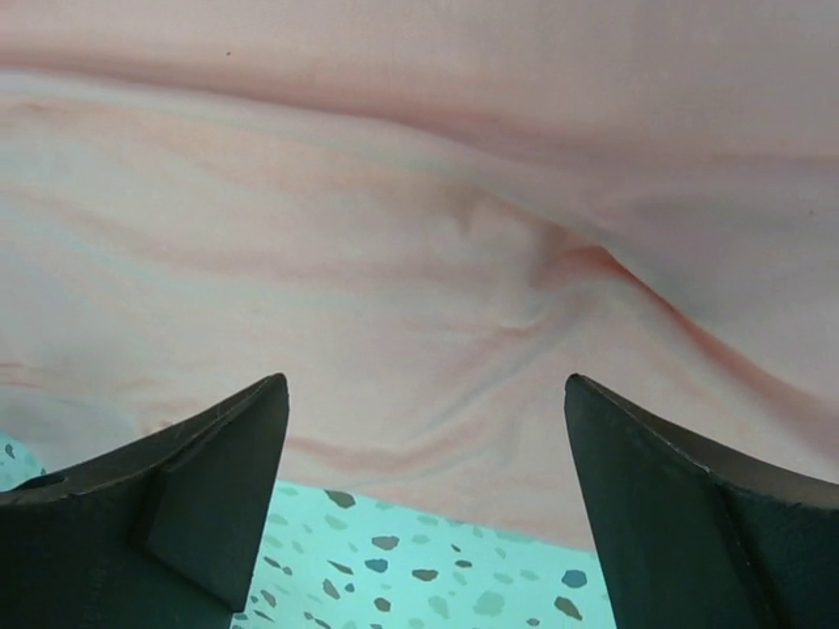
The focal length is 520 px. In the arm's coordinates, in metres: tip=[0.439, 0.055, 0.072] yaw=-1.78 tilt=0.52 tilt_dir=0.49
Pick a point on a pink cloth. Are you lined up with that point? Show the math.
Pink cloth: pixel (429, 209)
Where the gripper would land: (481, 298)
Error right in the image ≈ -0.022 m
Error up in the image ≈ 0.034 m
Image right, in the arm's axes = (cos(yaw), sin(yaw)) = (cos(-1.78), sin(-1.78)) = (-0.208, -0.978)
Image up, in the arm's axes = (-sin(yaw), cos(yaw)) = (0.978, -0.208)
Move = error right * image right + error up * image up = -0.022 * (-0.208, -0.978) + 0.034 * (0.978, -0.208) = (0.038, 0.014) m
New position = tip + move = (0.439, 0.055) + (0.038, 0.014) = (0.477, 0.069) m
Length of the move = sqrt(0.038^2 + 0.014^2) = 0.040 m
Lined up (within 0.02 m)? 0.040 >= 0.02, so no
